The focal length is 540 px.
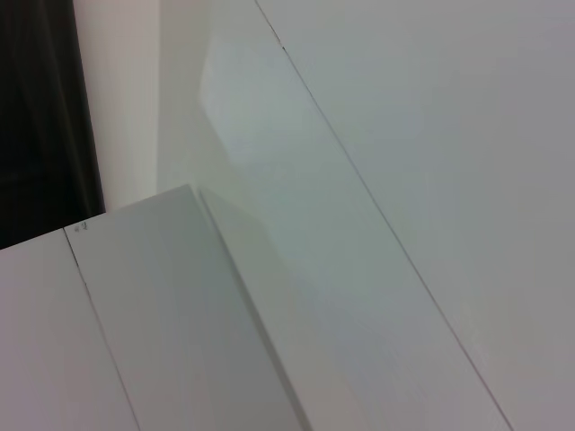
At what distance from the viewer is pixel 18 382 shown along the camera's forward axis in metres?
1.40

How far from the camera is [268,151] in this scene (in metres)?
0.96

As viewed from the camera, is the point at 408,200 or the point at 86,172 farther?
the point at 86,172

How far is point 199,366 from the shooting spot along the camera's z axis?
4.765 ft

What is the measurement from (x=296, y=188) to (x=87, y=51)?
196.6 centimetres

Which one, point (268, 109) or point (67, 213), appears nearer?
point (268, 109)

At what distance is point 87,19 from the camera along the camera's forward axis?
2260mm

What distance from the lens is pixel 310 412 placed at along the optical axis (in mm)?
1363

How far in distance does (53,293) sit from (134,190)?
1.15m

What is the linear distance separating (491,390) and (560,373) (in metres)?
0.12

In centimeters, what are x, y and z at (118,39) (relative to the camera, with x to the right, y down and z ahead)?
(-60.1, -61.2, 188.0)

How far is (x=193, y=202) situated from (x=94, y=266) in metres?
0.33

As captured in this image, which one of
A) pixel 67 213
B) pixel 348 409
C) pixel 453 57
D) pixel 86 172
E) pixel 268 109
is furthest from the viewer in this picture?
pixel 67 213

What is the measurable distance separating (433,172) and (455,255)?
97 millimetres

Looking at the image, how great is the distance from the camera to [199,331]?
1484mm

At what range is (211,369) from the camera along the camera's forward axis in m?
1.45

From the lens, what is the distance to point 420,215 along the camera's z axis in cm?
64.6

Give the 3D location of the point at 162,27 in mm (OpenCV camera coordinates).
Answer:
(-334, -485, 1396)

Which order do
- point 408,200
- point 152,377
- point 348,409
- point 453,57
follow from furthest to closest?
point 152,377 → point 348,409 → point 408,200 → point 453,57

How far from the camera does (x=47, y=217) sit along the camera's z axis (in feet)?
15.11

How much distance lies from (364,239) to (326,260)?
145 mm

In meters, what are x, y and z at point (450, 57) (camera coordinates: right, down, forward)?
(0.151, -0.155, 0.528)
